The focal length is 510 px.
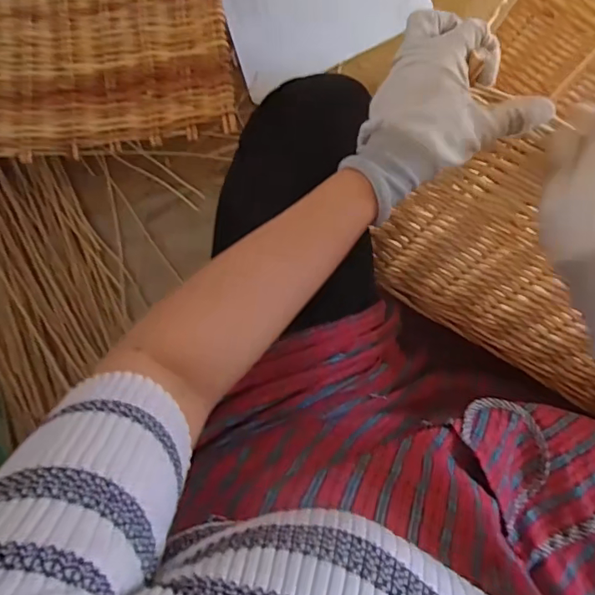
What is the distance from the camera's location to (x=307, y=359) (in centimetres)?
46.3

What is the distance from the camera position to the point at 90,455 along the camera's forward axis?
0.255 m

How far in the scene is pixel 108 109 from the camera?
0.658m

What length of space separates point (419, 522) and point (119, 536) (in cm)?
22.3

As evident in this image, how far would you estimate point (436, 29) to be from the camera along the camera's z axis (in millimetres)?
372

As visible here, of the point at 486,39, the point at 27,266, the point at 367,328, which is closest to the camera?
the point at 486,39

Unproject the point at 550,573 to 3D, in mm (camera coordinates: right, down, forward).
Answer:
(208, 222, 479)

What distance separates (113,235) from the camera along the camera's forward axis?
31.58 inches

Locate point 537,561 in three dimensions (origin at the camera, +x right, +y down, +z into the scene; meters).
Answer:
(0.198, 0.213, 0.478)

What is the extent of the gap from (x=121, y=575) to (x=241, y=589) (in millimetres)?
49

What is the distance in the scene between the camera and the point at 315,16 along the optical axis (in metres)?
0.803

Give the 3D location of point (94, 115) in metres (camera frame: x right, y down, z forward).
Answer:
(-0.285, -0.258, 0.666)

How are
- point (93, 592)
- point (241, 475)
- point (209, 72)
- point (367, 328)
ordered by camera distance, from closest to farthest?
1. point (93, 592)
2. point (241, 475)
3. point (367, 328)
4. point (209, 72)

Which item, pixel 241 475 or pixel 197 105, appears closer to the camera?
pixel 241 475

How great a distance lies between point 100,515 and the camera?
23.1 cm

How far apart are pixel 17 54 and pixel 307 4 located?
460mm

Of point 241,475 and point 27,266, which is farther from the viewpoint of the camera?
point 27,266

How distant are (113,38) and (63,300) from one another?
1.347 ft

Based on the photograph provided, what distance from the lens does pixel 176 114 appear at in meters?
0.663

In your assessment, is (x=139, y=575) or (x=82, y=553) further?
(x=139, y=575)

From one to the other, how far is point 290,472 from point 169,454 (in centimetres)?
12.7

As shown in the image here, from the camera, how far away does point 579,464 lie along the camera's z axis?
496mm

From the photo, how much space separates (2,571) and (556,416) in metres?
0.462
